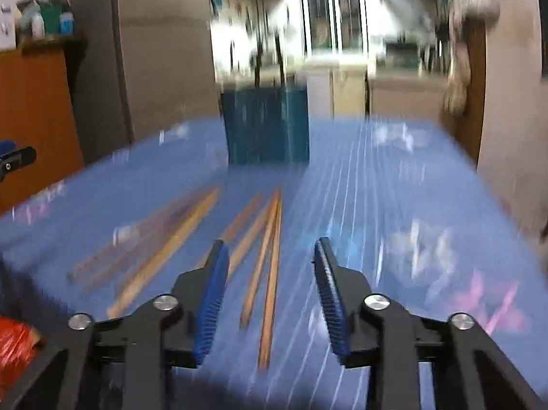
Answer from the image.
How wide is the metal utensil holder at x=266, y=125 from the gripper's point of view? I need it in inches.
~5.6 in
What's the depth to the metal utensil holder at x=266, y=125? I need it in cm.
~47.3 cm
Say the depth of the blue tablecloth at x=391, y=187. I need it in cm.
~38.0 cm
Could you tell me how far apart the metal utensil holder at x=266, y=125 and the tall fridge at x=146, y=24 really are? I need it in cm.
~79.5 cm
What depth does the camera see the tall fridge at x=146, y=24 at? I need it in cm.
~93.5 cm
